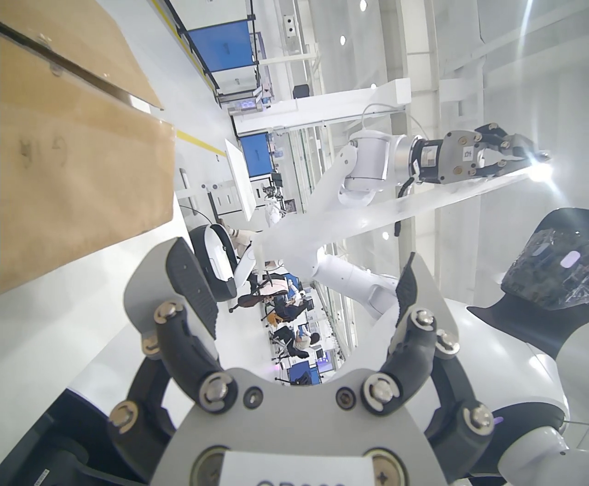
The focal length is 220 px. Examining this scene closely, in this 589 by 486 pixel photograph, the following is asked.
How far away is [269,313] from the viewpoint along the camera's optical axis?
4902 millimetres

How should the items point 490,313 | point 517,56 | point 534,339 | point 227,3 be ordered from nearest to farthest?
point 534,339 < point 490,313 < point 227,3 < point 517,56

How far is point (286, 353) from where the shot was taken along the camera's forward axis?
17.135ft

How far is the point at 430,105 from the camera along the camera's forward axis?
5.351m

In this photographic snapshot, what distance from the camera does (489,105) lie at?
4.161 metres

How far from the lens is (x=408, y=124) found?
558.7 cm

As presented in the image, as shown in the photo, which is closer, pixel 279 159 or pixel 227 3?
pixel 227 3

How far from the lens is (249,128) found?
5.432 meters

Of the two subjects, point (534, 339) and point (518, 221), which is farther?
point (518, 221)

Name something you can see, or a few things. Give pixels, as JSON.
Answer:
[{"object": "strip", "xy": [414, 207]}]

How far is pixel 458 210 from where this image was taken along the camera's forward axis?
529.9 centimetres

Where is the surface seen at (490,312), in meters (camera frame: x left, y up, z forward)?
(-0.357, -0.130, 0.393)

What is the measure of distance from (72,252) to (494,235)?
6003 millimetres

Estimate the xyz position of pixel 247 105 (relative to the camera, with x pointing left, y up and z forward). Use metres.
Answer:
(1.256, 3.314, 5.181)

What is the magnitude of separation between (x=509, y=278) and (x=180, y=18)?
13.900 ft

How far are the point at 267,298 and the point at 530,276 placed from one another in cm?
295.7

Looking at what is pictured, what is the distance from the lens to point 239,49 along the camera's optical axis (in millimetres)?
3588

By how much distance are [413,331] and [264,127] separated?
245.11 inches
